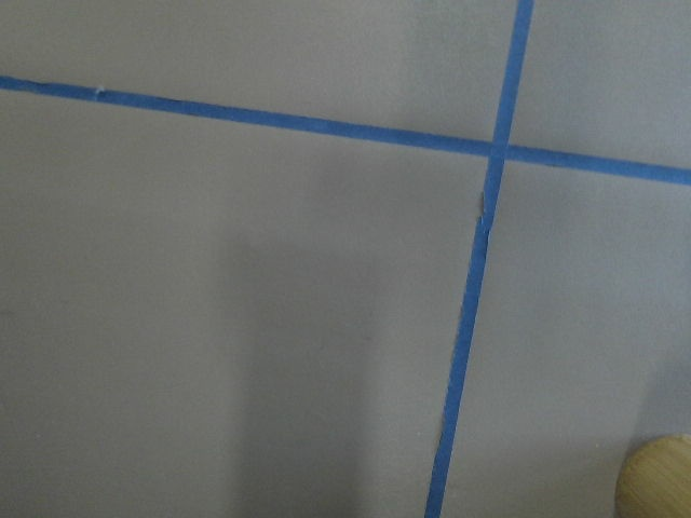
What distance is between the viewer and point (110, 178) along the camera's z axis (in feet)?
1.18

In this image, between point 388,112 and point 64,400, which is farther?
point 64,400

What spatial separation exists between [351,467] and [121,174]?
26.2 centimetres

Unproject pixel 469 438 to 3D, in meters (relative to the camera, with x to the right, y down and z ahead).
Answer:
(0.081, 0.120, 0.331)

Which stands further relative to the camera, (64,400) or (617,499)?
(64,400)

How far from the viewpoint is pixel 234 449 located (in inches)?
13.75

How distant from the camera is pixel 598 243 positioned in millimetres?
321

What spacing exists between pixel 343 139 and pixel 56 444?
0.30m

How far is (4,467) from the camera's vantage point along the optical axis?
0.37 m

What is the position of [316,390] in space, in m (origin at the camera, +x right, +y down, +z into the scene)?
(-0.021, 0.091, 0.343)

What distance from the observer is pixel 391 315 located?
0.34 m

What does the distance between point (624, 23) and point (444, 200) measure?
159 mm

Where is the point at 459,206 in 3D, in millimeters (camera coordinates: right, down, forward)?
(74, -34, 330)

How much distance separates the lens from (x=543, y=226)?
1.065 feet

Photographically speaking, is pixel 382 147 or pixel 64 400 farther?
pixel 64 400

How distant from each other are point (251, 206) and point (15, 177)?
18.0 centimetres

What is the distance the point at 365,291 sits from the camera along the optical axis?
13.31 inches

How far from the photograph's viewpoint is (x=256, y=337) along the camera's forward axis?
0.35 metres

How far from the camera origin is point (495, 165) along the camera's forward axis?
0.33 metres

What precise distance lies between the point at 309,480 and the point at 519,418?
0.487ft

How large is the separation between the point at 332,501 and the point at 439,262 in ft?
0.59
